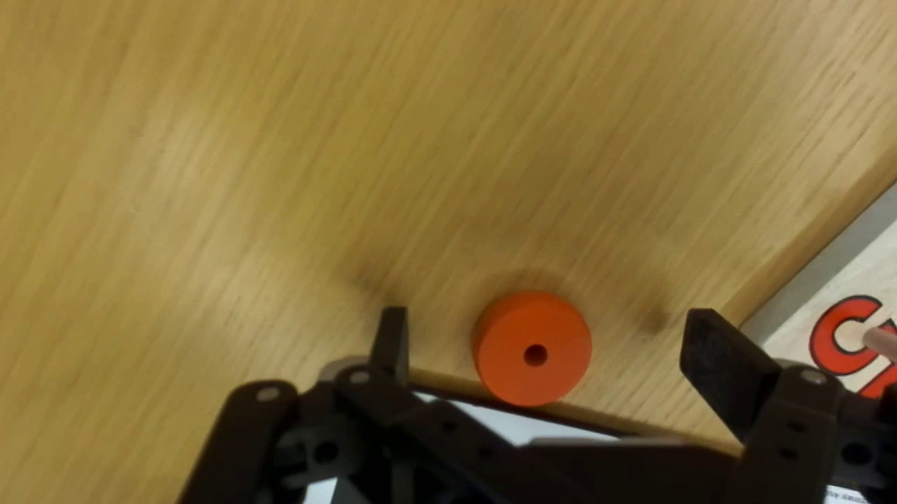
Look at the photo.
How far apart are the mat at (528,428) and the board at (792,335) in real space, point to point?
It comes to 87 millimetres.
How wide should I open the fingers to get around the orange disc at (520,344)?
Approximately 37 millimetres.
